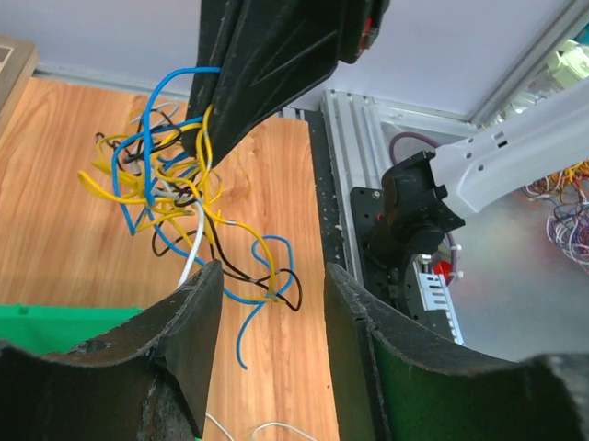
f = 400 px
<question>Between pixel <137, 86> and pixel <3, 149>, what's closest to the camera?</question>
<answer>pixel <3, 149></answer>
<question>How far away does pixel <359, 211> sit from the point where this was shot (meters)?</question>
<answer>0.545 m</answer>
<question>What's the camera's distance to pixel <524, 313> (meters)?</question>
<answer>0.539 m</answer>
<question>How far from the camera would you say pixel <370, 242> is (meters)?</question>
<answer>0.510 m</answer>
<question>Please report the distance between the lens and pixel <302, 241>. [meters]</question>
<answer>0.505 m</answer>
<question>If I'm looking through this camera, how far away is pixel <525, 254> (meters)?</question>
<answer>0.602 m</answer>
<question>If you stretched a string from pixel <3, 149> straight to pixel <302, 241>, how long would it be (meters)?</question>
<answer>0.375 m</answer>
